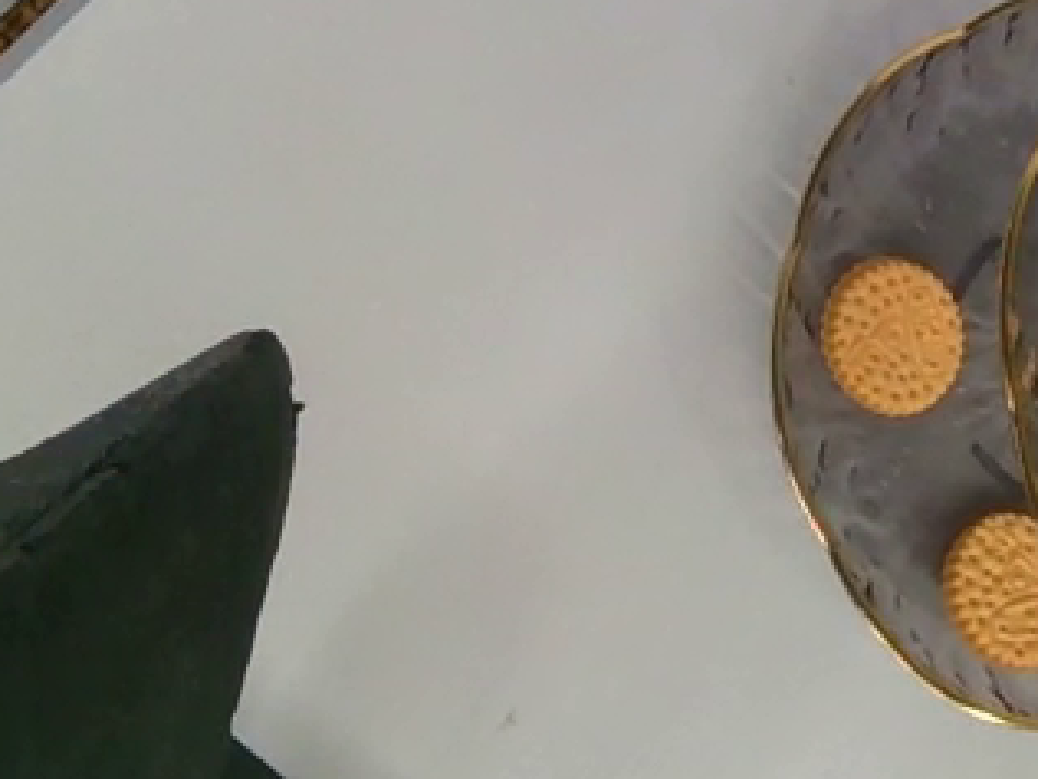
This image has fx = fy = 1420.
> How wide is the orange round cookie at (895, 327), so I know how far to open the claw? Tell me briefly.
Measured across, the orange round cookie at (895, 327) comes to 0.046 metres.
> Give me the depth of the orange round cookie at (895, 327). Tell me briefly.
From the lens, the orange round cookie at (895, 327) is about 0.447 metres away.
